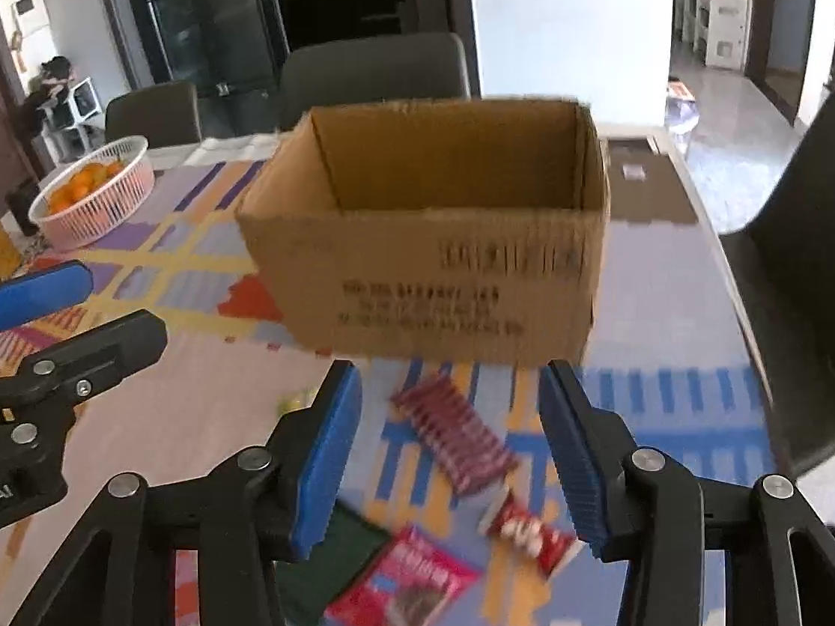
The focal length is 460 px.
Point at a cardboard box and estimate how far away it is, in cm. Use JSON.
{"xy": [445, 229], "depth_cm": 25.1}
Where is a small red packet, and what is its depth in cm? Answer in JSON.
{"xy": [416, 577], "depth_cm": 21.3}
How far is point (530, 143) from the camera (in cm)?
36.4
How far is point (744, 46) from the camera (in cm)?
269.4
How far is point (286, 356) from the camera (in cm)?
37.1
